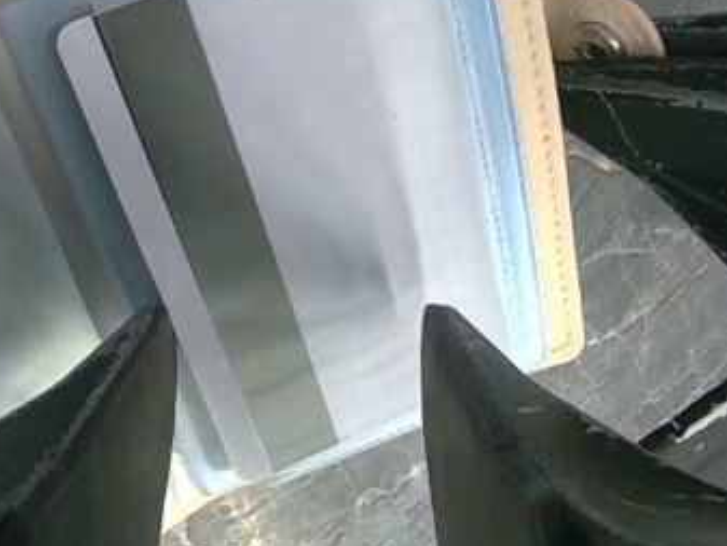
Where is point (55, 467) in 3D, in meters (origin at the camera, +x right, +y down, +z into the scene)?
(-0.028, 0.018, 0.085)

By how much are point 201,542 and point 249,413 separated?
0.135 feet

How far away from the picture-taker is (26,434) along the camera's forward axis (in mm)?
93

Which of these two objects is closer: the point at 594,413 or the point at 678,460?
the point at 594,413

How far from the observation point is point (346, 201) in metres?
0.148

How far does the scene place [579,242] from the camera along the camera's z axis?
0.216m

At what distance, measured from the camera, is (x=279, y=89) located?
135 mm

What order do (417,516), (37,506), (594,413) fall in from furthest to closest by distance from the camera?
(594,413) → (417,516) → (37,506)

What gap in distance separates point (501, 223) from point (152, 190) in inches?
2.49

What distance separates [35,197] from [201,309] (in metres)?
0.031

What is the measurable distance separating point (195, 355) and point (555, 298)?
0.228 feet

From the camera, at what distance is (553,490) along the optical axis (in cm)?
8.1

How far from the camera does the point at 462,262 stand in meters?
0.165

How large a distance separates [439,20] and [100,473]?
0.288 feet

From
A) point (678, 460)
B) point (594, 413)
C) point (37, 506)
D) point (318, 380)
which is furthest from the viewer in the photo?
point (678, 460)

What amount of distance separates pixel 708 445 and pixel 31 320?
21.1cm

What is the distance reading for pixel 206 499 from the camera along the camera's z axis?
179 mm

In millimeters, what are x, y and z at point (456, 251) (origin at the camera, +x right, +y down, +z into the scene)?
(16, -4, 163)

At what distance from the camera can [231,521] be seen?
18.7 cm

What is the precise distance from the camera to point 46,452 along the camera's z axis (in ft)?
0.289

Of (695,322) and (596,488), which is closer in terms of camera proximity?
(596,488)

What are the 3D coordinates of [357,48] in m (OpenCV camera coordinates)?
(-0.001, -0.034, 0.138)

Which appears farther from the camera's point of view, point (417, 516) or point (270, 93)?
point (417, 516)
